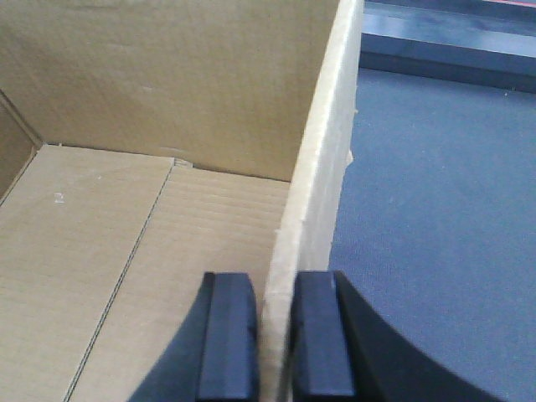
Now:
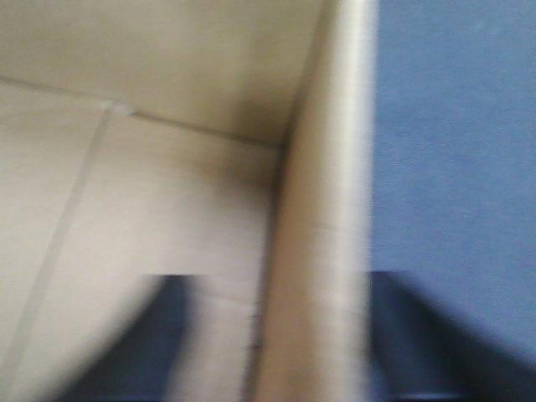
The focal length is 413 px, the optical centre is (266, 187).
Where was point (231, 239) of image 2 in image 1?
[262, 242]
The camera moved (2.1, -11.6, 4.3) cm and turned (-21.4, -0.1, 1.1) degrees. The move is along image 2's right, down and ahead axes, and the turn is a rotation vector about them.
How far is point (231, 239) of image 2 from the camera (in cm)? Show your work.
Match in image 1: (262, 242)
Lens distortion: small
With the camera's turn undone = (262, 242) rotated by (21.4, 0.1, -1.1) degrees = (262, 86)
Disparity in y = 86 − 239 = -153 px
Pixels from centre = 86 − 187 = -101 px
Depth = (focal length × move down − pixels from centre × move ahead) ÷ disparity = (413 × (-11.6) − (-101) × 4.3) ÷ (-153) = (-4790.8 − (-434.3)) ÷ (-153) = -4356.5 ÷ (-153) = 28.5 cm
